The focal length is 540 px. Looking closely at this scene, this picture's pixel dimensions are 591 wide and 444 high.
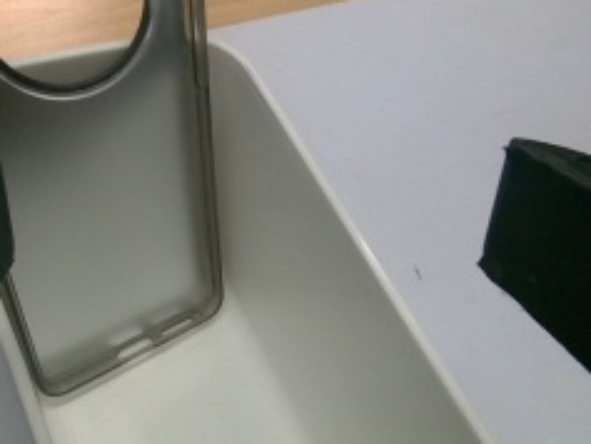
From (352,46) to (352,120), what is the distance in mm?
64

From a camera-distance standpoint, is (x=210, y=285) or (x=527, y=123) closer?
(x=210, y=285)

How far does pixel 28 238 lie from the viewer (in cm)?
16.1

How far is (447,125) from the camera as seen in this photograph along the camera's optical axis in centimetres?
33.8

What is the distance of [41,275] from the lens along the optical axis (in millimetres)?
170

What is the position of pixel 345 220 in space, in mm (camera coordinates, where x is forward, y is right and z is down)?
(156, 13, 0)

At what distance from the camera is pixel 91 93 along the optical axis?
0.505 ft

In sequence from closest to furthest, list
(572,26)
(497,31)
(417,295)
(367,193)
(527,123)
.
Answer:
(417,295) → (367,193) → (527,123) → (497,31) → (572,26)

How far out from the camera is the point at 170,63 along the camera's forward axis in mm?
167

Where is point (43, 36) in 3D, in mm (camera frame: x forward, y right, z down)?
(301, -150, -111)

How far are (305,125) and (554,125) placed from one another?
0.567 feet

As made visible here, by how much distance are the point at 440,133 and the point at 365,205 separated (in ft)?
0.262

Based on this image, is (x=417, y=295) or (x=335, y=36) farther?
(x=335, y=36)

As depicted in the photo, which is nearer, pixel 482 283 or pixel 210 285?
pixel 210 285

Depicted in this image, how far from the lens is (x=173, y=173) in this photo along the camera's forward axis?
0.186m

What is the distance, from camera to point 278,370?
218 millimetres

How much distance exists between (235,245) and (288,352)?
4.6 centimetres

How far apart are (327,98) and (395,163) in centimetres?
5.4

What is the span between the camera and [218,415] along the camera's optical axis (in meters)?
0.207

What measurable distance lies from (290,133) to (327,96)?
0.161m

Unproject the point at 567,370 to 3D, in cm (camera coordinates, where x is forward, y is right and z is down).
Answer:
(27.6, 12.5, 7.0)

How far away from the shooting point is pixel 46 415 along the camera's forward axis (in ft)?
0.608

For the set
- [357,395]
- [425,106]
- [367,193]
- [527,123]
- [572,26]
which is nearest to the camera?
[357,395]
